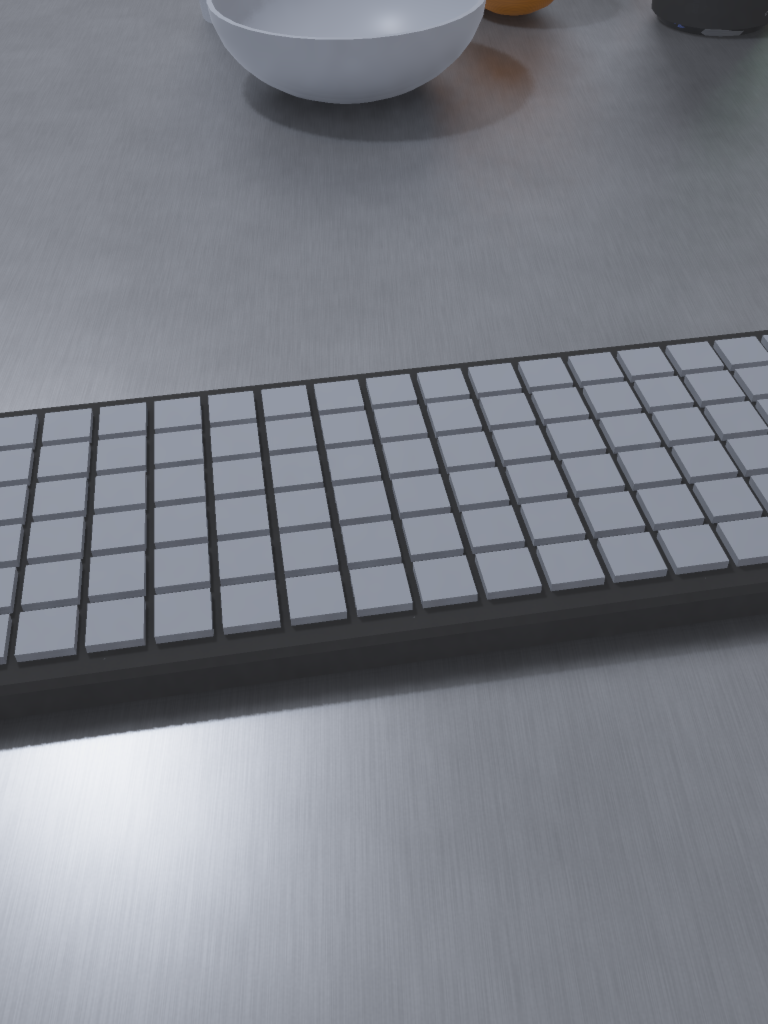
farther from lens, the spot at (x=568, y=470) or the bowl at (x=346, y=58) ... the bowl at (x=346, y=58)
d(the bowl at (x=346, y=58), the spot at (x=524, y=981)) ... 470mm
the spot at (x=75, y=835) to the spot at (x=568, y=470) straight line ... 184mm
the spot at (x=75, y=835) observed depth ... 265mm
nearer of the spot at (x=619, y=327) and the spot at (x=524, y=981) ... the spot at (x=524, y=981)
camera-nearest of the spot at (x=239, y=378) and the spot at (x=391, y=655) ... the spot at (x=391, y=655)
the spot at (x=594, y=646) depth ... 307mm
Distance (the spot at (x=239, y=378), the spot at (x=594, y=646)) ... 182mm
